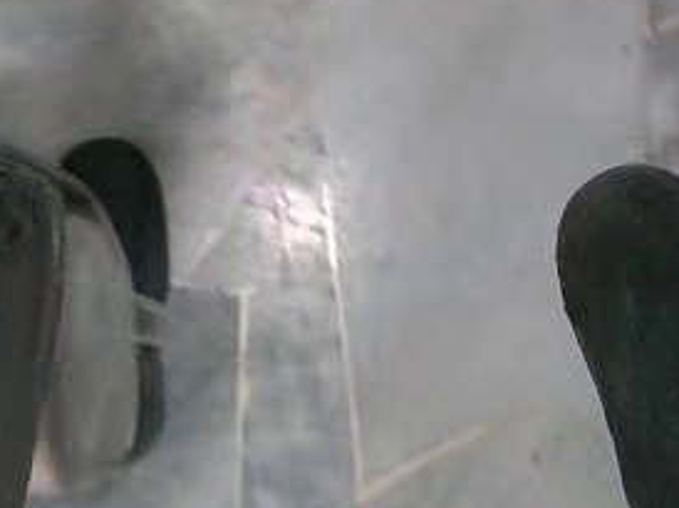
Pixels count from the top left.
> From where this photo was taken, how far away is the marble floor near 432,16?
63.3 cm.
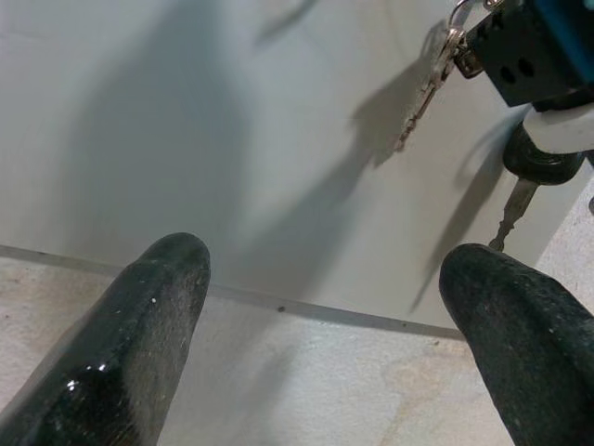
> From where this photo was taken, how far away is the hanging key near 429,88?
17.1 cm.
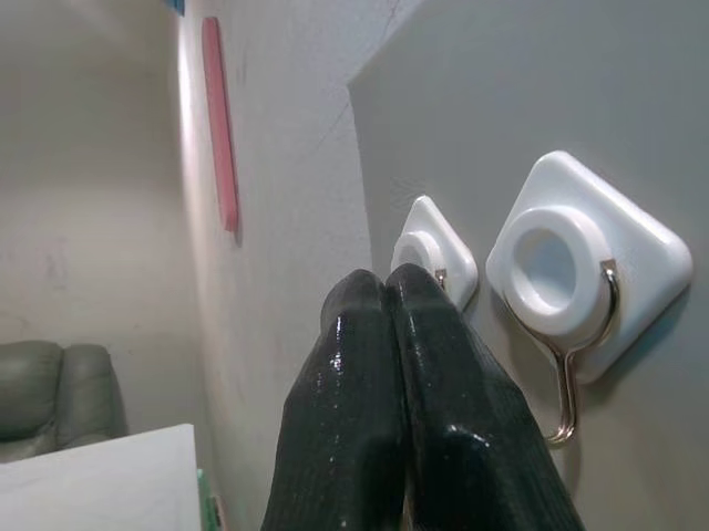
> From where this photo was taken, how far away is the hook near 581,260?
9.2 cm.
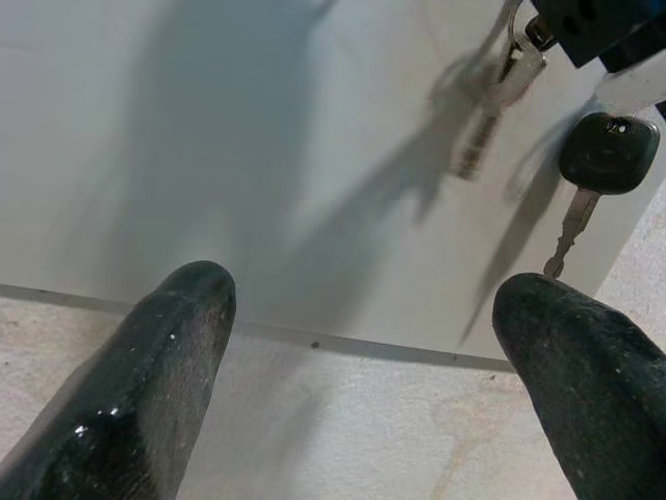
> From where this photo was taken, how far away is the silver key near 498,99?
17.2 cm.
